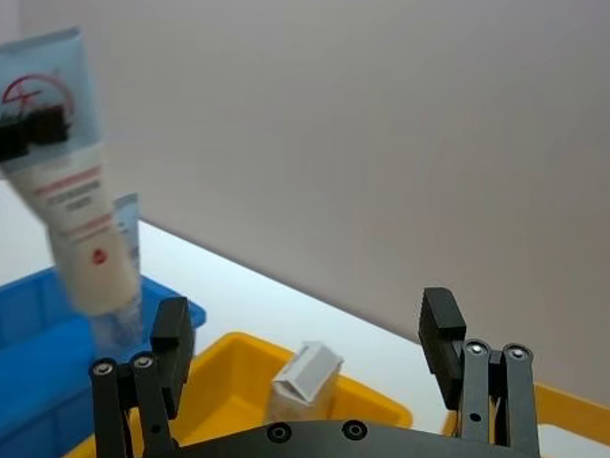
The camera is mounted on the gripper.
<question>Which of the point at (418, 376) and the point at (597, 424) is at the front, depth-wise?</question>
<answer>the point at (597, 424)</answer>
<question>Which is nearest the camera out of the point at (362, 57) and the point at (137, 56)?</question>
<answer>the point at (362, 57)</answer>
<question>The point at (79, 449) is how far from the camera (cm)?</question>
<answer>roughly 34.3 cm</answer>
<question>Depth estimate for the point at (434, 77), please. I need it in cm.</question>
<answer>roughly 53.8 cm</answer>
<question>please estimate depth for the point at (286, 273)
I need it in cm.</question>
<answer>roughly 71.7 cm</answer>
